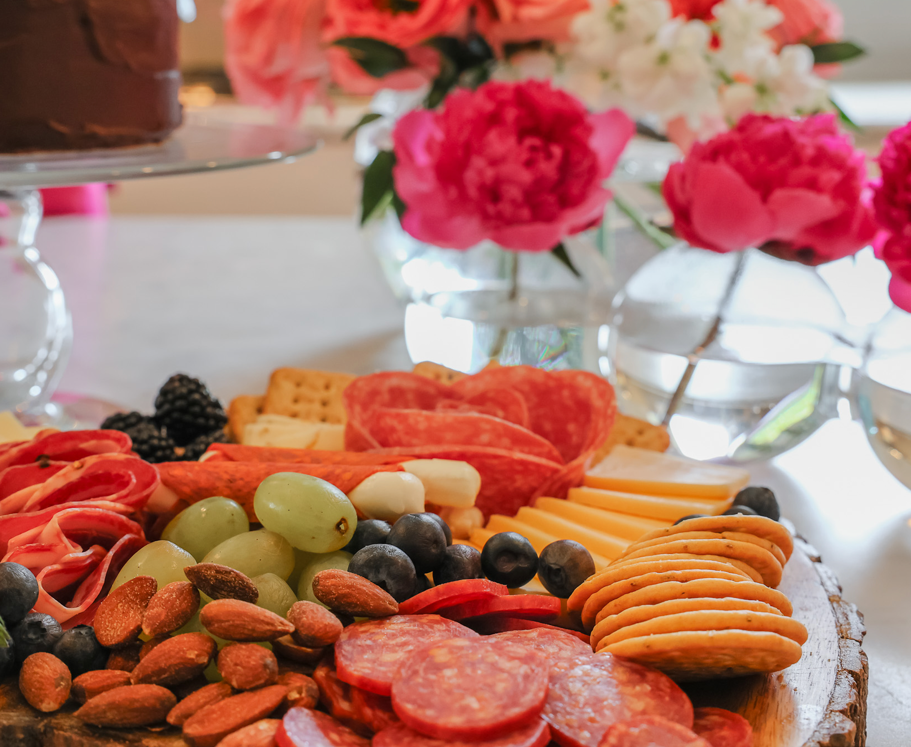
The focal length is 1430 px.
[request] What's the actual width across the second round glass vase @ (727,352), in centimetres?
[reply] I'd say 10 cm.
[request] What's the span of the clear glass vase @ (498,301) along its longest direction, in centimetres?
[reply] I make the clear glass vase @ (498,301) about 11 cm.
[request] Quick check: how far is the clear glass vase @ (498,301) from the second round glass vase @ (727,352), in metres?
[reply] It's about 0.13 m.
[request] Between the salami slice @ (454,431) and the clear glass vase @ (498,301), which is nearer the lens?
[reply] That would be the salami slice.
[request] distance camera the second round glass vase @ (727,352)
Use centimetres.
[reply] The camera is 60 cm from the second round glass vase @ (727,352).
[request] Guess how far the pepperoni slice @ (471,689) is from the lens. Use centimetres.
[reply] Depth: 41 cm.
